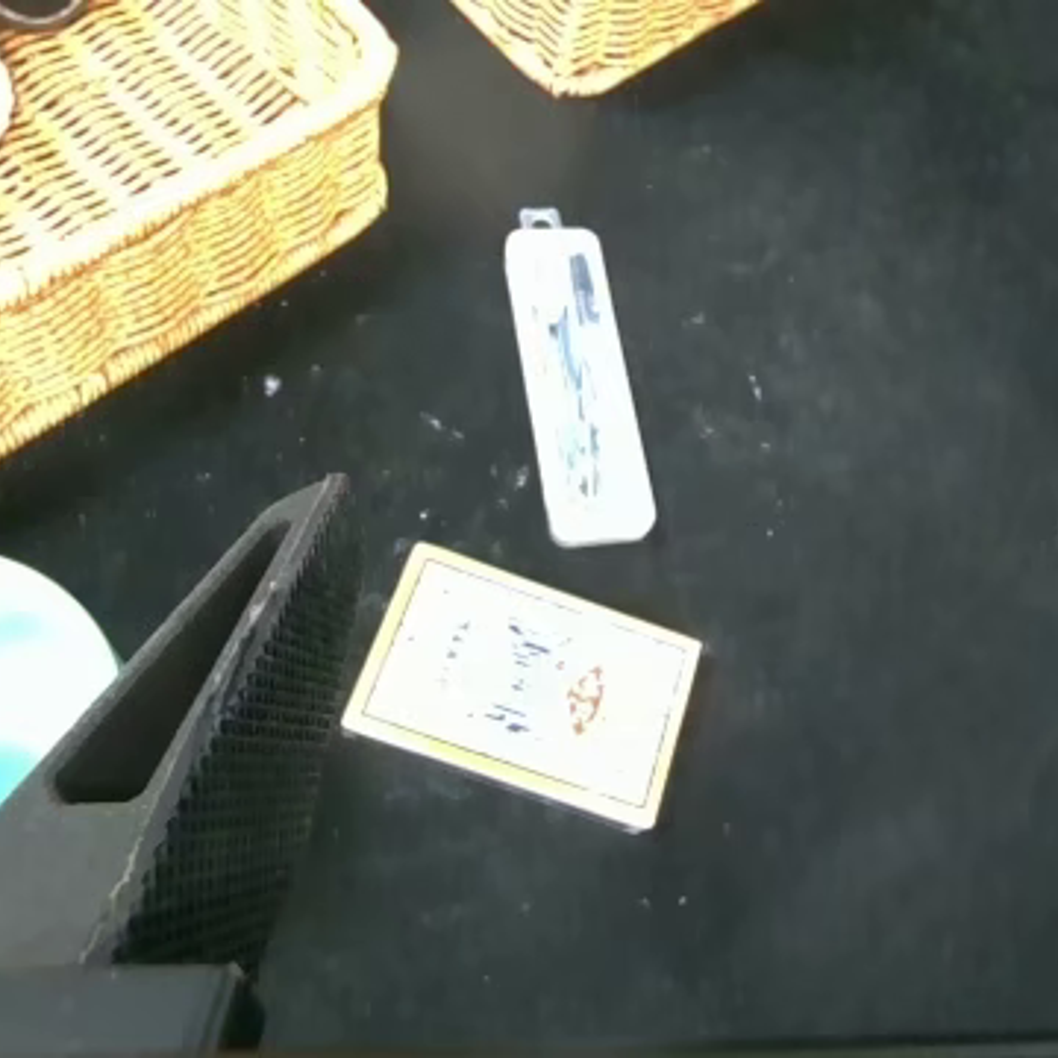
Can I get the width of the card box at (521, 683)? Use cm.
~6.1 cm
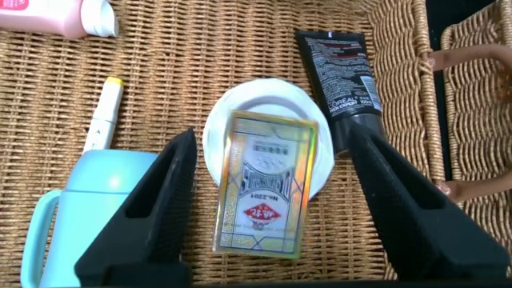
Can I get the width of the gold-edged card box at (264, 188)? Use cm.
~6.2 cm
